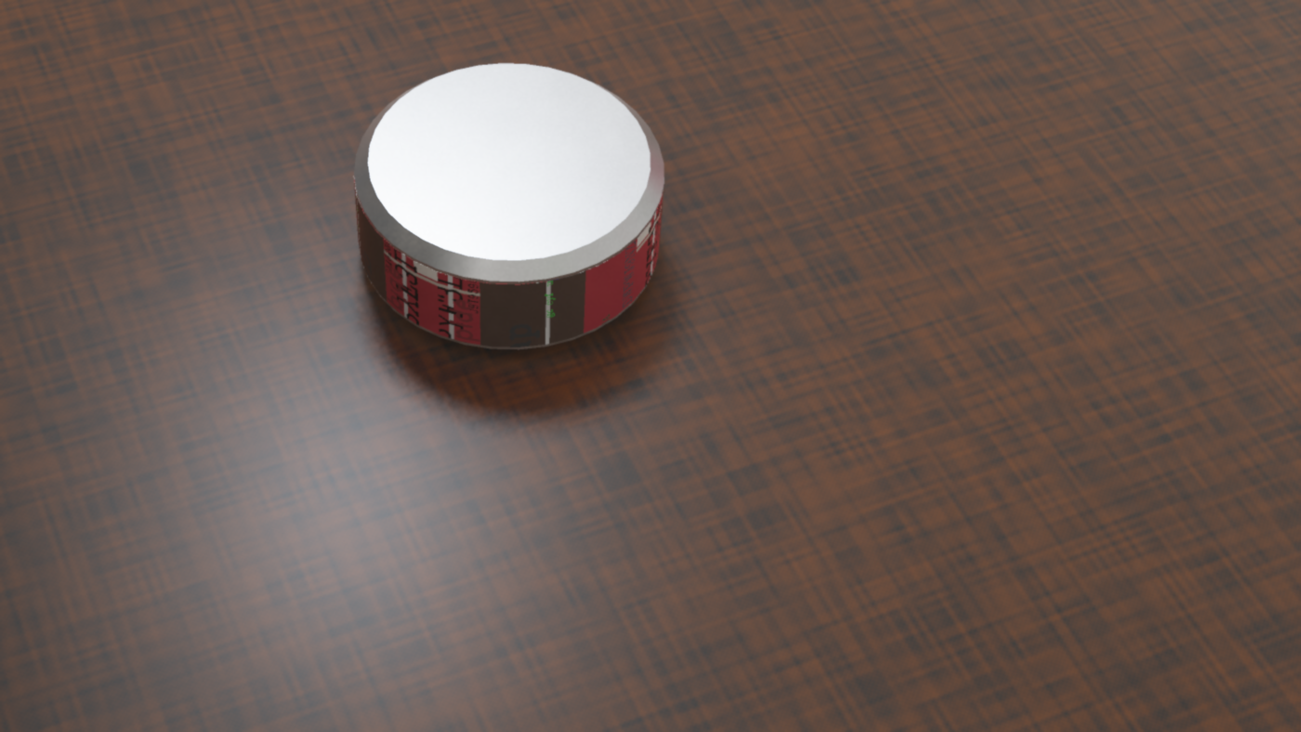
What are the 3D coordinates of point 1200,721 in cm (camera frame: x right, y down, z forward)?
(13.4, 8.7, 56.6)

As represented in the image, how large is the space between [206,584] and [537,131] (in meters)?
0.156

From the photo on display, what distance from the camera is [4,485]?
1.953 feet

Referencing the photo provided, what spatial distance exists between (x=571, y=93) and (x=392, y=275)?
0.247 feet

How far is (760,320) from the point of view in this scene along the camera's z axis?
64.5 cm

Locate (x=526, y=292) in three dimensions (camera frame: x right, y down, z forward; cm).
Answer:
(-3.3, -2.0, 61.2)

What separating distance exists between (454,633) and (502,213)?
11.7 cm

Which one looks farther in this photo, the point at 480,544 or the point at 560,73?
the point at 560,73

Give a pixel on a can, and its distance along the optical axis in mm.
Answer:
(508,205), 621 mm

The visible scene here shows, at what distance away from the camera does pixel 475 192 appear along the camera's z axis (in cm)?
62.3

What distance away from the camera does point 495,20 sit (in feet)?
2.371

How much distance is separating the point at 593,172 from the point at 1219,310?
18.2cm

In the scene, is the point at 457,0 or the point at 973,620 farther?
the point at 457,0

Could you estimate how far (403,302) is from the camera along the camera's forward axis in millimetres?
629

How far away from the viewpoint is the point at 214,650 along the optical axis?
56.5 cm

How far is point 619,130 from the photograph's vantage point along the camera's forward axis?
64.2 cm

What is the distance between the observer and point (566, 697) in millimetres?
561

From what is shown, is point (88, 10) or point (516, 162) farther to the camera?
point (88, 10)
